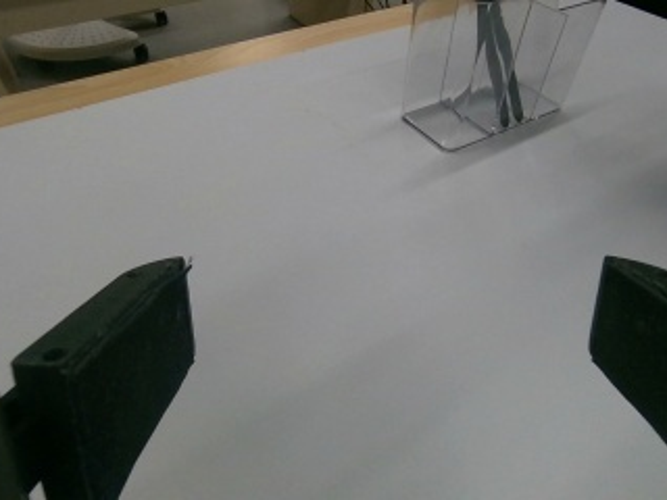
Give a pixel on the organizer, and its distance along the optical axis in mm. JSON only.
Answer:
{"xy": [445, 126], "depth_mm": 312}

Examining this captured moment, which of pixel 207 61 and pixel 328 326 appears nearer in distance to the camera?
pixel 328 326

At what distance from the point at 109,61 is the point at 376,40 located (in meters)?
1.578

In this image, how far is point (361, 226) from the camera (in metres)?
0.271

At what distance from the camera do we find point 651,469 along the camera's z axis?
0.176m

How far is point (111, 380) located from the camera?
6.7 cm

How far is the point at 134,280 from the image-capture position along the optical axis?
0.083 meters

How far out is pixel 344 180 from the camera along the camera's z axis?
300 millimetres

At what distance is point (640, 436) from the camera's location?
0.185 m

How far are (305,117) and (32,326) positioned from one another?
22.8 cm

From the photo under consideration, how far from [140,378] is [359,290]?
169mm

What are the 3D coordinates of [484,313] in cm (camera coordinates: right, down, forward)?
(7.7, 3.2, 22.8)

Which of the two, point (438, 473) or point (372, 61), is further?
point (372, 61)

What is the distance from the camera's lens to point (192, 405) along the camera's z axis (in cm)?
19.6

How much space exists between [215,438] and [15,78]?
1749 mm

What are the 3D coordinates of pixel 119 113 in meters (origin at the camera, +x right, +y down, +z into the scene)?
(-0.166, -0.106, 0.354)

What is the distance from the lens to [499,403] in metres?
0.195

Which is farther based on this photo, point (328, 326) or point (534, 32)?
point (534, 32)
